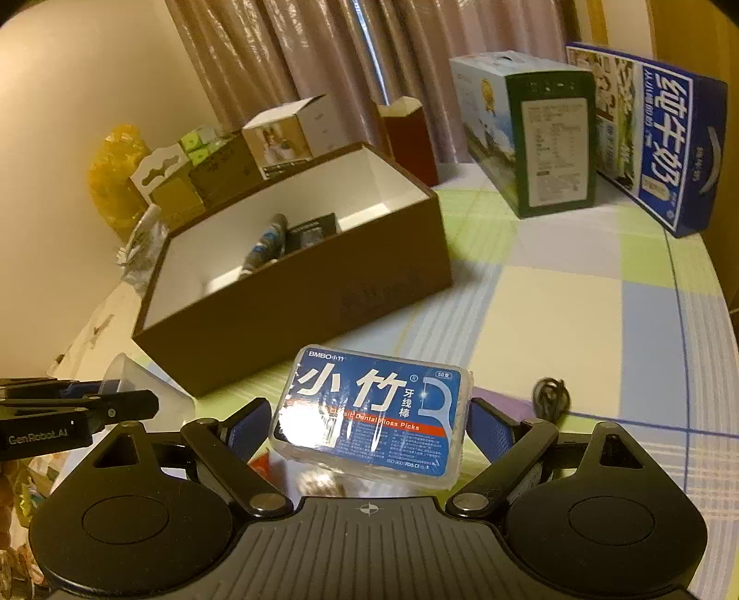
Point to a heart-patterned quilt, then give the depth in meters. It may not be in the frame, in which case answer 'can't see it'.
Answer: can't see it
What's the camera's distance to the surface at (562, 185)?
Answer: 0.390 m
